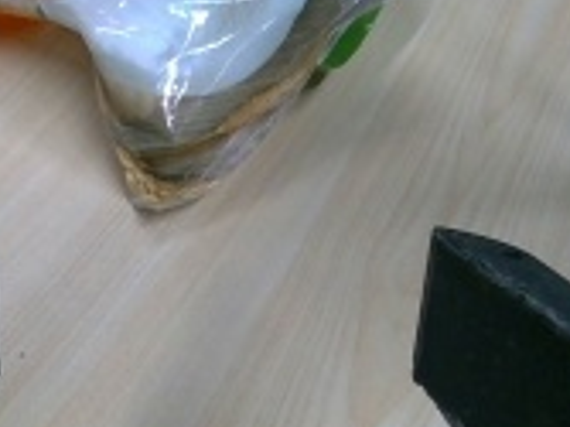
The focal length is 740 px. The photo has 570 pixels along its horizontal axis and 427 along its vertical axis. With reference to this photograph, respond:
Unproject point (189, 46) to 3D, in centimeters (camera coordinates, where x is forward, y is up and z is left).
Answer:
(22.9, 5.2, 3.0)

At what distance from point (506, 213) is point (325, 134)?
67mm

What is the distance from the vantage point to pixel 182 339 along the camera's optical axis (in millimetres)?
199

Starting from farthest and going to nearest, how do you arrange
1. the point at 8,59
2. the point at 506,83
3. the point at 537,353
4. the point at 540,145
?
1. the point at 506,83
2. the point at 540,145
3. the point at 8,59
4. the point at 537,353

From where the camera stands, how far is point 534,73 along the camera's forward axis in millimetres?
345

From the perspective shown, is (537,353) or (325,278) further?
(325,278)

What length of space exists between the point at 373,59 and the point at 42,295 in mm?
181

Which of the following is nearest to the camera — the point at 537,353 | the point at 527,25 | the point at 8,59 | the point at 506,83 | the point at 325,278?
the point at 537,353

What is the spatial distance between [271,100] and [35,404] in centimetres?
12.3

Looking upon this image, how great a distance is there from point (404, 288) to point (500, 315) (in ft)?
0.483

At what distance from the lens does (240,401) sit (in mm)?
191

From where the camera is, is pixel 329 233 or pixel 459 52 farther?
pixel 459 52

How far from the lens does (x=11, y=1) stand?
240mm

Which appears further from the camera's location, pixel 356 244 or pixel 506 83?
pixel 506 83

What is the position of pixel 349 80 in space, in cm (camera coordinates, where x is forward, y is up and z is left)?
(30.3, 5.2, -2.4)

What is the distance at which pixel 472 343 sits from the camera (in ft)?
0.309

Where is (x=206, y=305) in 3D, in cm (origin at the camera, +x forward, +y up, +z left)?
(20.9, -2.6, 2.3)

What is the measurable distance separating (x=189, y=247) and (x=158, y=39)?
0.215 feet

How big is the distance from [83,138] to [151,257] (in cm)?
5.3

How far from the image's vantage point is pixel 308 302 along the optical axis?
0.724ft

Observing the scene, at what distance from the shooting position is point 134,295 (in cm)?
20.4

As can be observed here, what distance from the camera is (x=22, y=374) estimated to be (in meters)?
0.177

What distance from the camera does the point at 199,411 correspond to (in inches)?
7.31
